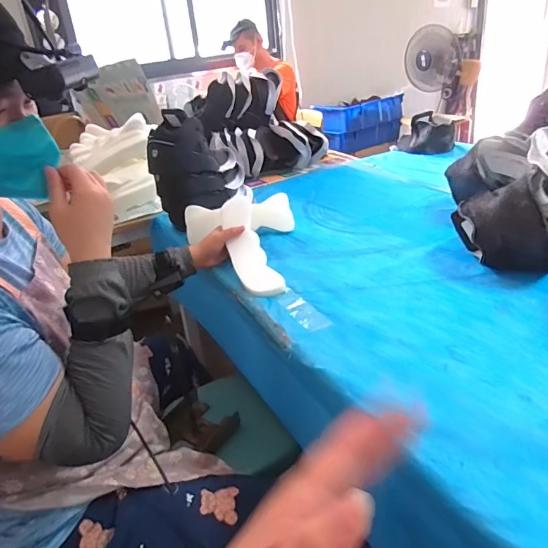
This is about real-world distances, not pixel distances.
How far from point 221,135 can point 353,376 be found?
41.15 inches

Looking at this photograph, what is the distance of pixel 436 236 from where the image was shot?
96.7 centimetres

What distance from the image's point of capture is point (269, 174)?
1.521 meters

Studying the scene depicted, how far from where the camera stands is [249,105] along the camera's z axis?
149.7 centimetres

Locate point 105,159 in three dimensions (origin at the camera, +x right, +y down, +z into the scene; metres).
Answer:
(-0.544, -0.370, 1.316)

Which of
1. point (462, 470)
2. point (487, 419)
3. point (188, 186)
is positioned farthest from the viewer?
point (188, 186)

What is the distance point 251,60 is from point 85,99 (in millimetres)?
982

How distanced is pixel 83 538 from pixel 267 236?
2.190 feet

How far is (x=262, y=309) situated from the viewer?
78.0cm

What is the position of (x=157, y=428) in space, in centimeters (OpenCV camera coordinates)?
(-22.7, 29.6, 84.6)

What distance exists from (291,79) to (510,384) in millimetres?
2246

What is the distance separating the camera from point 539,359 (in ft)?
2.047

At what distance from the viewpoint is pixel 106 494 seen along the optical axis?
26.30 inches

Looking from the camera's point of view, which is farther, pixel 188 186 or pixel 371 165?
pixel 371 165

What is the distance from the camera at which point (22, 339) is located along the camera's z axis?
1.623 feet

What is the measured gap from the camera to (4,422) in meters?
0.478

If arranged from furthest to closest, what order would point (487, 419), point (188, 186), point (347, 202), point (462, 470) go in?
point (347, 202), point (188, 186), point (487, 419), point (462, 470)

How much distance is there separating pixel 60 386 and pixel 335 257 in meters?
0.590

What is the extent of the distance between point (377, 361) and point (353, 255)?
0.327 m

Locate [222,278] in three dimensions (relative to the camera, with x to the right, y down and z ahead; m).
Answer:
(-0.113, 0.006, 0.918)

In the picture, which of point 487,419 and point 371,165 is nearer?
point 487,419

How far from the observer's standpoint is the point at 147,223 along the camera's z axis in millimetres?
1298
